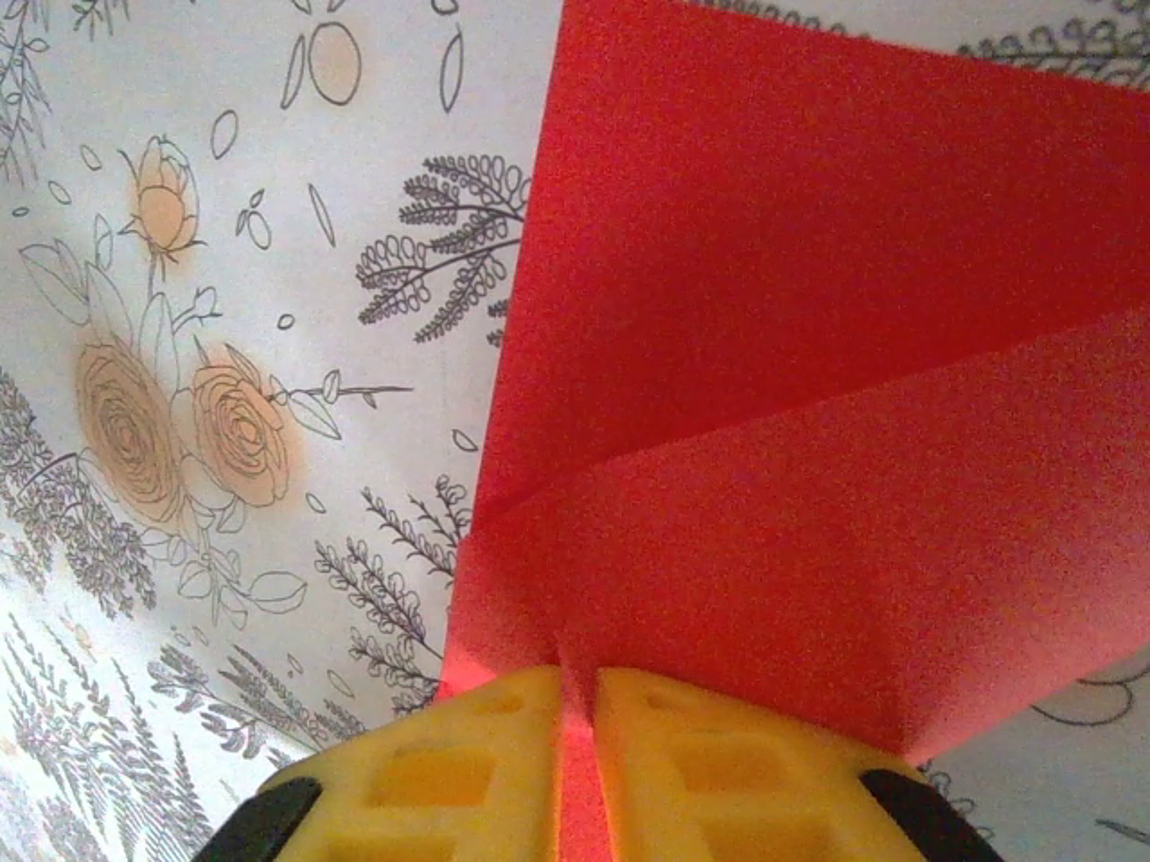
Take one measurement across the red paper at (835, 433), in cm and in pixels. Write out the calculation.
Physical span ≈ 6.2 cm
Edges: (783, 709), (908, 51)
Span in the image = √((908 - 783)² + (709 - 51)²) = 670 px
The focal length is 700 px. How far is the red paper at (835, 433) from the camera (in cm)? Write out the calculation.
Distance = focal length · physical span / span in the image = 700 · 6.2 / 670 = 6.5 cm
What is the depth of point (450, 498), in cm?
9.7
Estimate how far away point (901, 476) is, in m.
0.061
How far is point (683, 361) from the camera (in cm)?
6.8
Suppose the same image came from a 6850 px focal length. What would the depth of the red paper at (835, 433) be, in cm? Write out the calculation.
Distance = focal length · physical span / span in the image = 6850 · 6.2 / 670 = 63.4 cm
